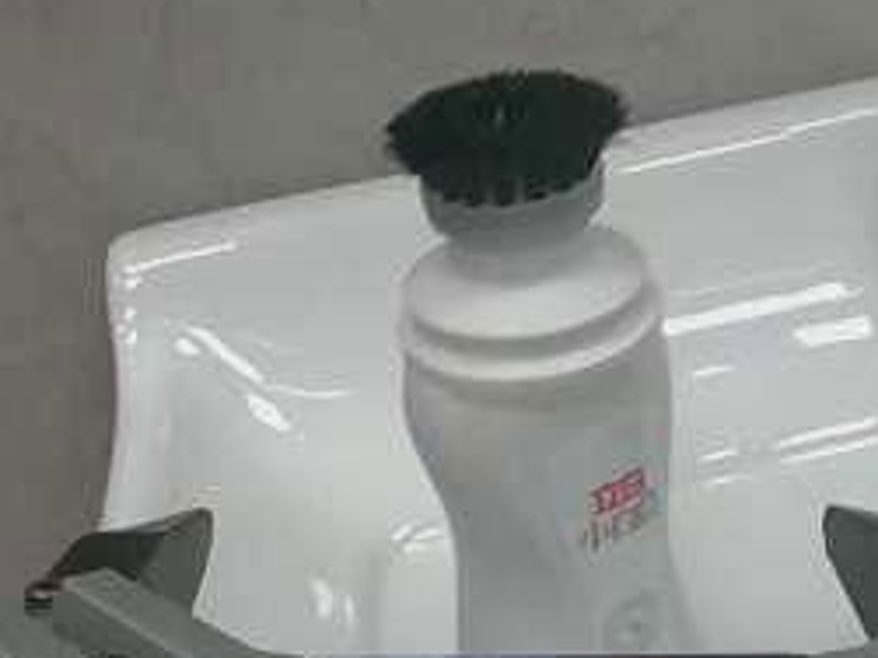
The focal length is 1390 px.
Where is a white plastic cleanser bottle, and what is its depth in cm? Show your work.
Position in the image: (529, 432)
Endpoints: (404, 372), (666, 355)
Span in pixels = sqrt((666 - 404)^2 + (372 - 355)^2) = 263 px
True span ≈ 3.8 cm
Distance = focal length * true span / span in pixels = 1390 * 3.8 / 263 = 20.1 cm
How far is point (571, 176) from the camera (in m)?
0.183
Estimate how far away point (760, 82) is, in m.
0.405
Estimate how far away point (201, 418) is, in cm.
34.1
